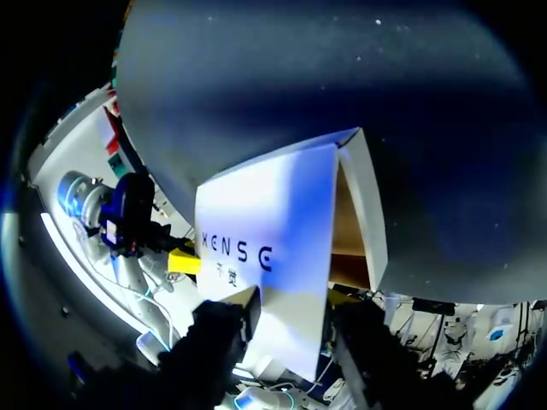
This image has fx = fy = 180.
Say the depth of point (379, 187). 12.0 cm
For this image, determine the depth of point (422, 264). 14.0 cm
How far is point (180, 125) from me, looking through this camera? 20.7 cm
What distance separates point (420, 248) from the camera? 13.1 cm
